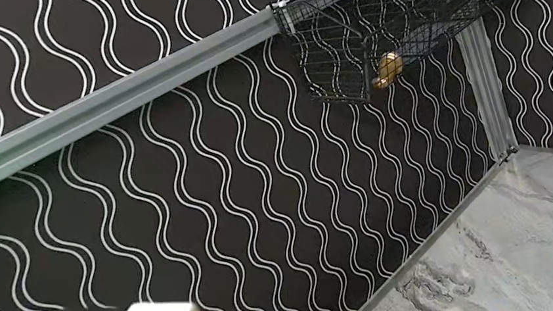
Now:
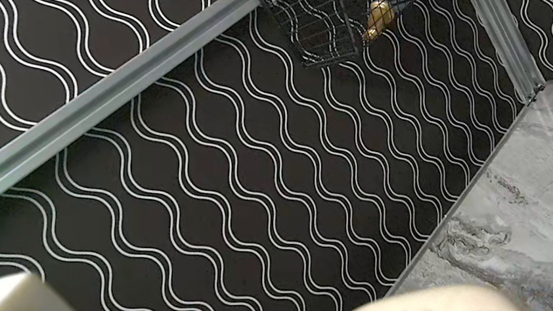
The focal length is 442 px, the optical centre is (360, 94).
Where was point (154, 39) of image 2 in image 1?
[175, 48]
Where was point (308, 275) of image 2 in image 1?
[277, 296]
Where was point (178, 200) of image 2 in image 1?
[169, 205]
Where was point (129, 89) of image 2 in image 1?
[146, 93]
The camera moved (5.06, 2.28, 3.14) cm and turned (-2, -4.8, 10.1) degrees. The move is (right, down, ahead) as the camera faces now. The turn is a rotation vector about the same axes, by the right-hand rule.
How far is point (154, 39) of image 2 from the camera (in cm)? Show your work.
Match in image 1: (175, 48)
Lens distortion: small
With the camera's turn undone = (175, 48) rotated by (2, 4.8, -10.1) degrees = (210, 63)
Disparity in x = 210 − 154 = 56 px
Pixels from centre = 210 − 360 = -150 px
Depth = (focal length × move right − pixels from centre × move ahead) ÷ disparity = (442 × 5.06 − (-150) × 3.14) ÷ 56 = (2236.52 − (-471)) ÷ 56 = 2707.52 ÷ 56 = 48.3 cm
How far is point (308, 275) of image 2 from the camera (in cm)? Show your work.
Match in image 1: (277, 296)
Lens distortion: small, but non-square pixels can throw off triangulation
Depth by eye ≈ 57.2 cm
